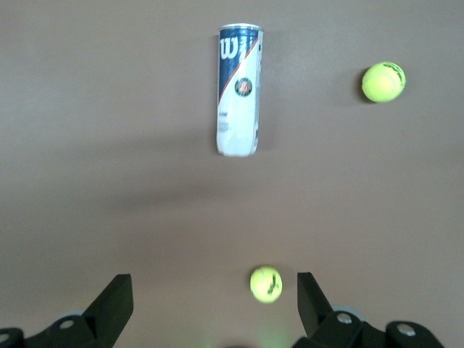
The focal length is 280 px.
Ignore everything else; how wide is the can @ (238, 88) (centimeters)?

A grasp on the can @ (238, 88) requires a jaw opening of about 6.9cm.

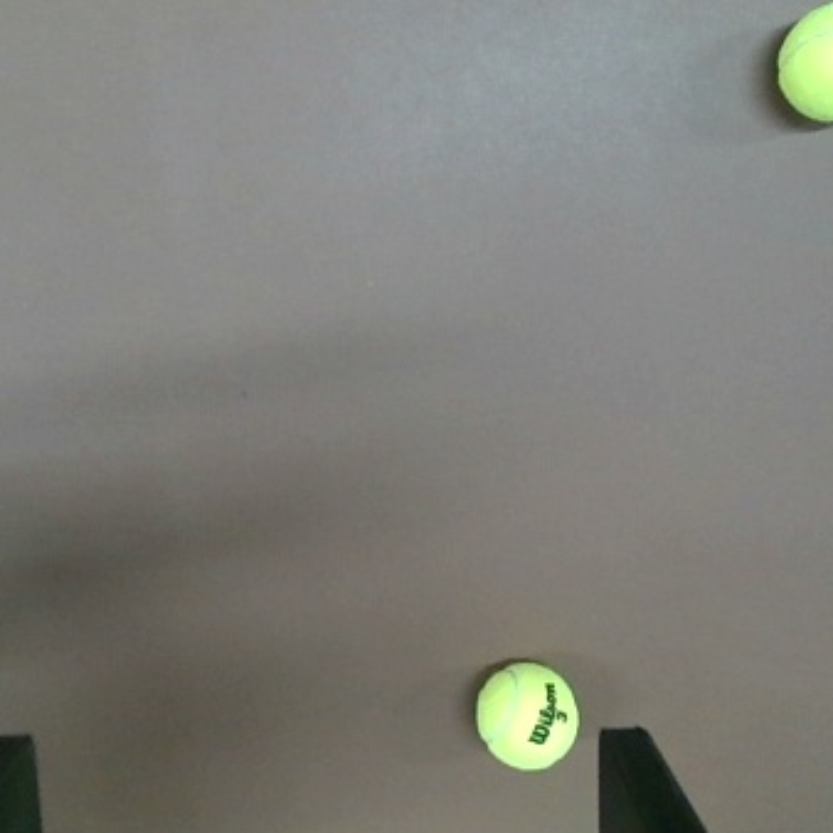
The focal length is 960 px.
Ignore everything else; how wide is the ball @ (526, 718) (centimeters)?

A grasp on the ball @ (526, 718) requires a jaw opening of about 6.8cm.

